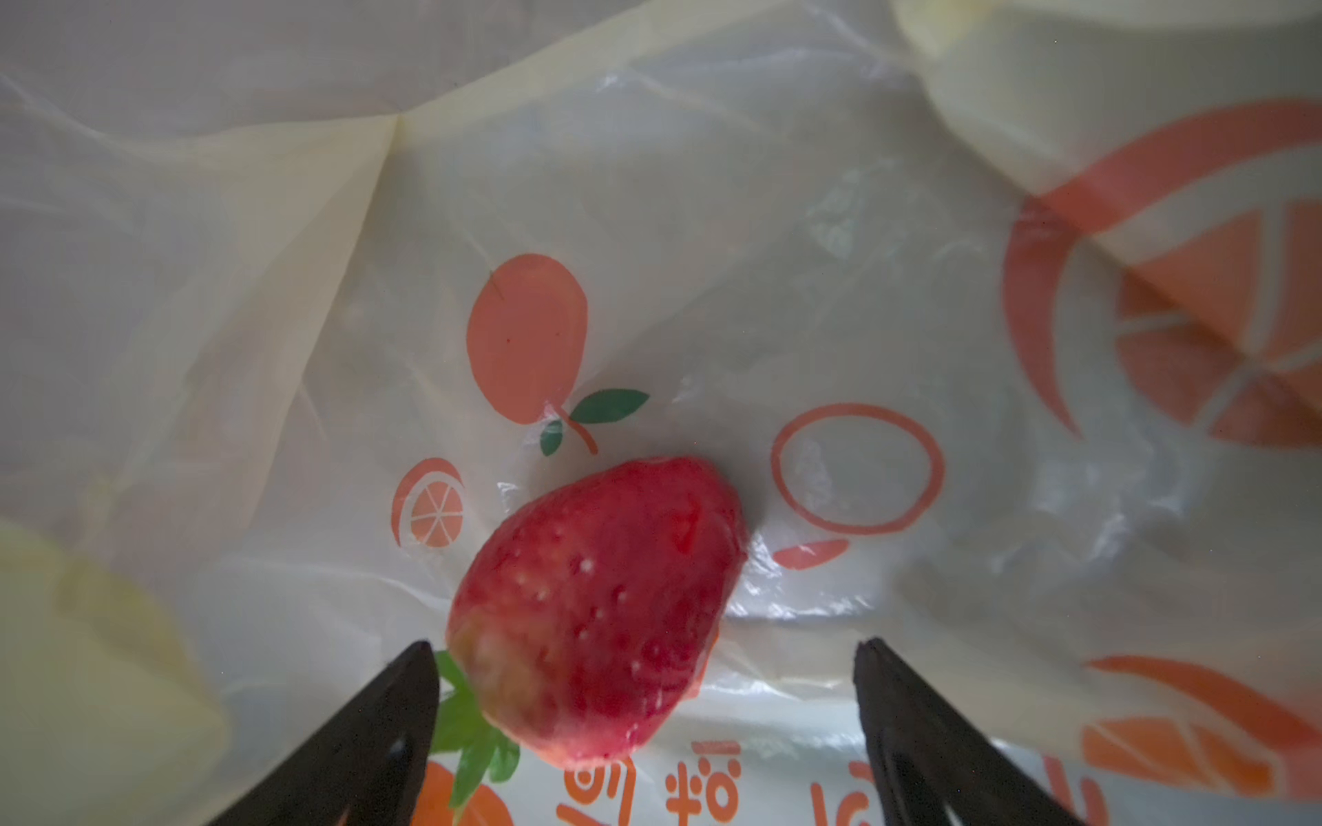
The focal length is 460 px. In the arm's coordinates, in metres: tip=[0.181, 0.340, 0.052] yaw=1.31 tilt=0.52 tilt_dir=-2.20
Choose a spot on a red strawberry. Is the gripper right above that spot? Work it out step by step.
Red strawberry: pixel (599, 583)
Where the gripper would land: (641, 664)
Offset right in the picture ≈ -0.010 m
Offset up in the picture ≈ 0.014 m
Picture right, in the arm's axes = (cos(yaw), sin(yaw)) = (cos(1.31), sin(1.31)) = (0.258, 0.966)
Picture up, in the arm's axes = (-sin(yaw), cos(yaw)) = (-0.966, 0.258)
Move = offset right × picture right + offset up × picture up = -0.010 × (0.258, 0.966) + 0.014 × (-0.966, 0.258) = (-0.016, -0.006) m
Goal = tip + move = (0.181, 0.340) + (-0.016, -0.006) = (0.165, 0.334) m
Length of the move = √((-0.016)² + (-0.006)²) = 0.017 m
Lined up (within 0.02 m)? 0.017 < 0.02, so yes
